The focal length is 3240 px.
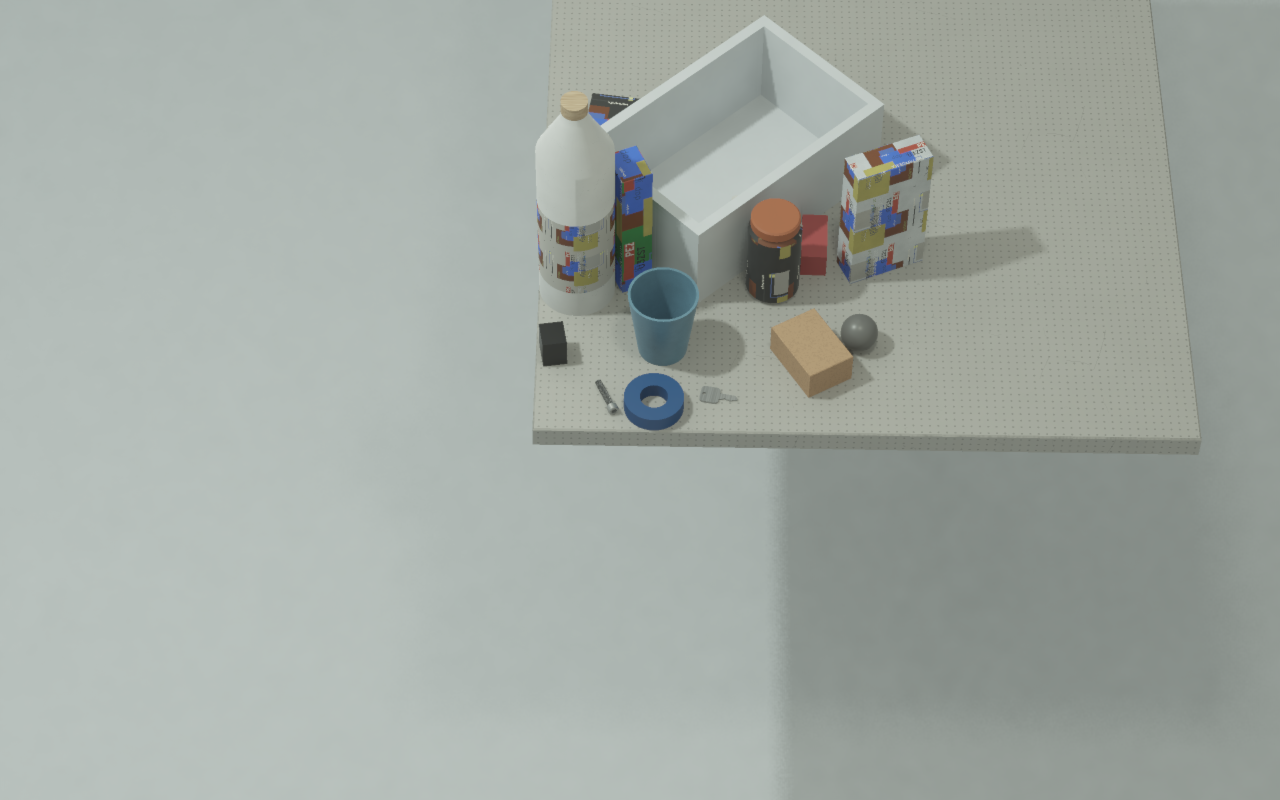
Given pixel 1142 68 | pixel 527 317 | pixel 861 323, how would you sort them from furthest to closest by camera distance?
pixel 527 317 > pixel 1142 68 > pixel 861 323

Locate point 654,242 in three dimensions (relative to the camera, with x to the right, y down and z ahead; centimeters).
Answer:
(1.7, -18.2, 374.3)

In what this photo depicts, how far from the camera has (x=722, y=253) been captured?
3720 millimetres

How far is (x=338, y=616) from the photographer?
4372 millimetres

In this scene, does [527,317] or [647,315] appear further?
[527,317]

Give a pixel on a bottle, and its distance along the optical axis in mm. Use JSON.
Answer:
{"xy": [575, 210], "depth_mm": 3594}

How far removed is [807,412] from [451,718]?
33.90 inches

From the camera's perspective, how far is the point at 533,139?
16.141ft

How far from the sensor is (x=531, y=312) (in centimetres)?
470.6

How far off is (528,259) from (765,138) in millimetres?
924

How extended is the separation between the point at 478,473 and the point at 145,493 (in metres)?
0.462

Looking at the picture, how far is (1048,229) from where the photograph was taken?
382.3 cm

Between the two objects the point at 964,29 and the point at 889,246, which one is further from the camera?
the point at 964,29

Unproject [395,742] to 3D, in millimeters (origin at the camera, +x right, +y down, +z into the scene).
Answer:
(-320, 449, 4248)

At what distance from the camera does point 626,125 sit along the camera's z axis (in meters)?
3.774

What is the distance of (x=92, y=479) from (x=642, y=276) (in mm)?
1177

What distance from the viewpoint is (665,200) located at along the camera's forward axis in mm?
3687

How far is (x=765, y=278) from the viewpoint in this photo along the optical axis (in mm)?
3710
